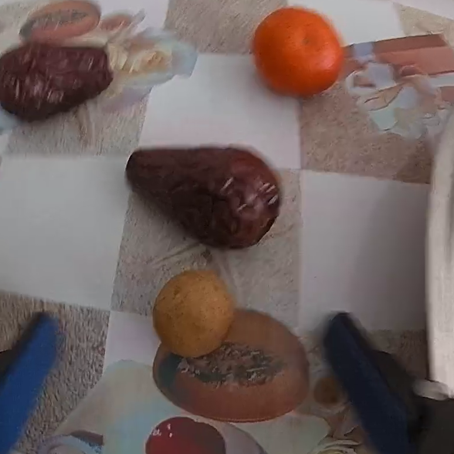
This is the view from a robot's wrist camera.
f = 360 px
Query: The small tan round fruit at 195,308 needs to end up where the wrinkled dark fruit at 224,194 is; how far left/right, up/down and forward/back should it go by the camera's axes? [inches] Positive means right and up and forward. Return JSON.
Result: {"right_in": 0.3, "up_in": 1.3, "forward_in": 0.2}
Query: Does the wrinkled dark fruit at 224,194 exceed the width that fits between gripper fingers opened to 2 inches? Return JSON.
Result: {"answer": false}
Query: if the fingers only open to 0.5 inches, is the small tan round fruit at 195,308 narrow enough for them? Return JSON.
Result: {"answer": false}
